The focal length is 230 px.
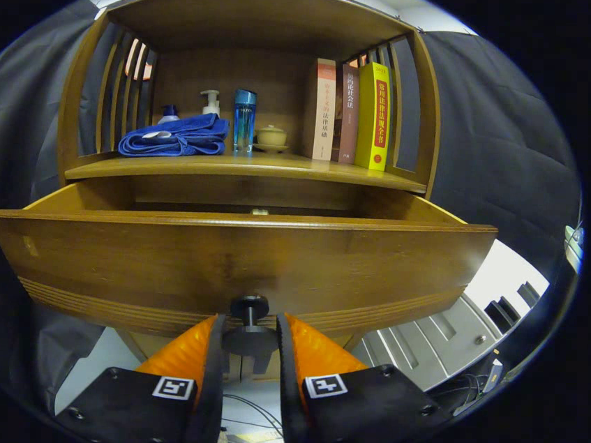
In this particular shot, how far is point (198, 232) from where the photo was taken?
0.121 meters

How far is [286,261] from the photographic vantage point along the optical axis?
0.142m

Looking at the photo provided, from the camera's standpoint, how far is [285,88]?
534mm

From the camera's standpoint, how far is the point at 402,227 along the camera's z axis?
15.5 cm

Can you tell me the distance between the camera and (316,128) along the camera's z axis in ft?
1.442

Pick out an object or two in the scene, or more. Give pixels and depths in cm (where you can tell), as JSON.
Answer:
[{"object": "cabinet", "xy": [249, 12]}, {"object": "pump bottle", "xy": [210, 101], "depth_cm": 47.7}]

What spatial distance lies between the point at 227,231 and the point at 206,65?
0.624 metres

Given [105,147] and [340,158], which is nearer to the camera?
[105,147]

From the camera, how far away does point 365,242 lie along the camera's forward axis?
150 mm

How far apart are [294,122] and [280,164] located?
370 millimetres

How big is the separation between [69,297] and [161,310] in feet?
0.327

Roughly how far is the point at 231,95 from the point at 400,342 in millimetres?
847

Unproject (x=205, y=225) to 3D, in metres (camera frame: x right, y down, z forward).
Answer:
(-0.050, 0.002, 0.120)

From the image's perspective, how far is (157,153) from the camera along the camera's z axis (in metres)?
0.313

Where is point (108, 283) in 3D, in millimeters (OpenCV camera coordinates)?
(-134, 52, 119)

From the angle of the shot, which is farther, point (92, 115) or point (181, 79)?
point (92, 115)

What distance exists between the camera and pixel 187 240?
0.398 feet
